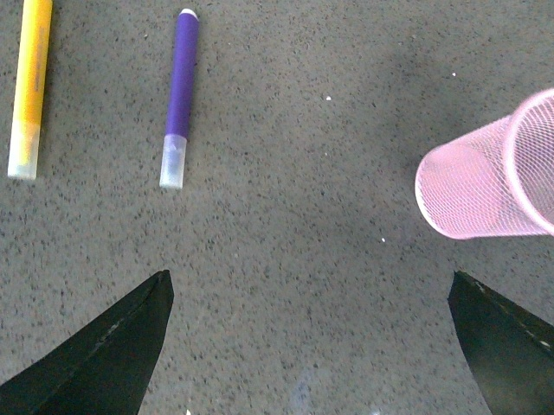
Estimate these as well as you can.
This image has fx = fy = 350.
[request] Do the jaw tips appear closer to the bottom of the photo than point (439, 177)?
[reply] Yes.
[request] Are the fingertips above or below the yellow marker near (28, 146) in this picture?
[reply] Below.
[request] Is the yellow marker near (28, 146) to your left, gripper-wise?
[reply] Yes.
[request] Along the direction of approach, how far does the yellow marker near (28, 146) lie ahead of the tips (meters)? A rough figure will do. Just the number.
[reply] 0.14
